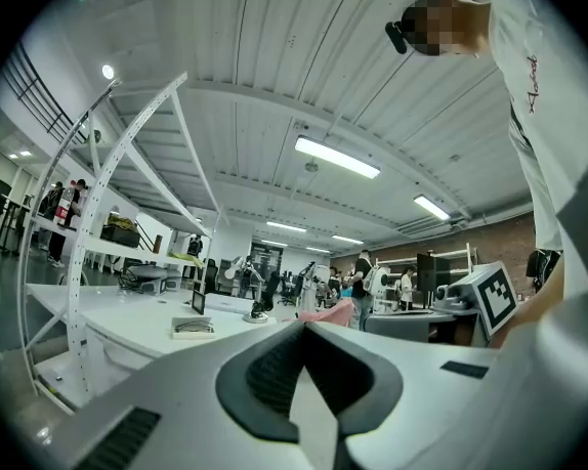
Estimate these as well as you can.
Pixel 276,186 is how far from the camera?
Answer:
322.8 cm
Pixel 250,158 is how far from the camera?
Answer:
252.4 cm
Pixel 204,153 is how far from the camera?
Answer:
233.2 cm
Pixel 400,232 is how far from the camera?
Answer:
400.6 cm
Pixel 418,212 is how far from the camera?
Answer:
312.2 cm
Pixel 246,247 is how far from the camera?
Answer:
485.9 cm
